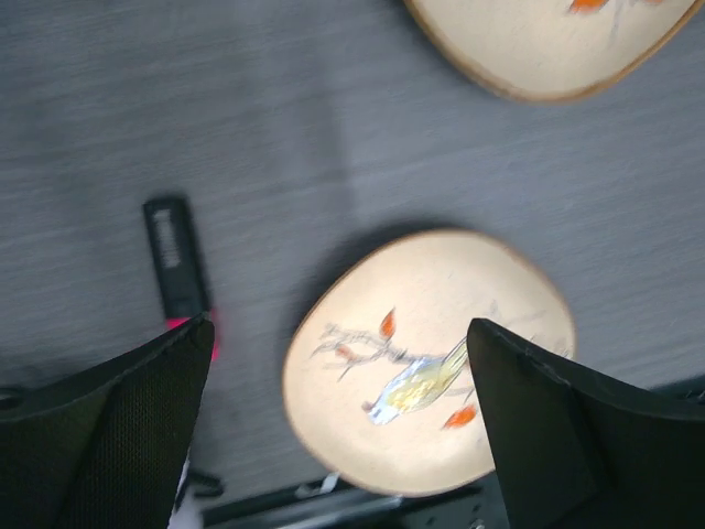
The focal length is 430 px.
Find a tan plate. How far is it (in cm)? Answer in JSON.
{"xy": [380, 401], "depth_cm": 31.3}
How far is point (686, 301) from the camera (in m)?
0.334
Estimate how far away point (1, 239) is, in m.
0.251
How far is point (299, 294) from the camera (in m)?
0.288
